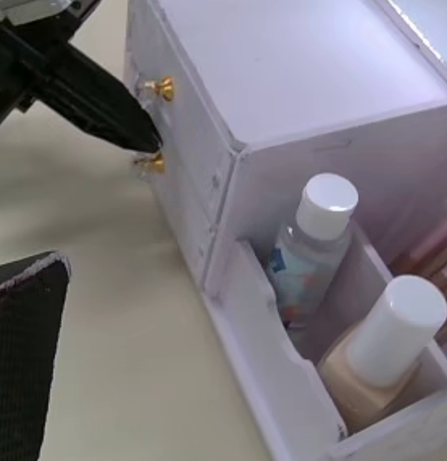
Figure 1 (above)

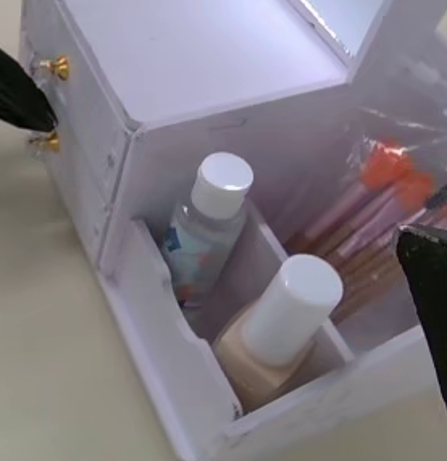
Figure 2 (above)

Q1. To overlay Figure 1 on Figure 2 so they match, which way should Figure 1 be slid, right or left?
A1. Left

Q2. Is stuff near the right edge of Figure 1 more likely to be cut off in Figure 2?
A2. No

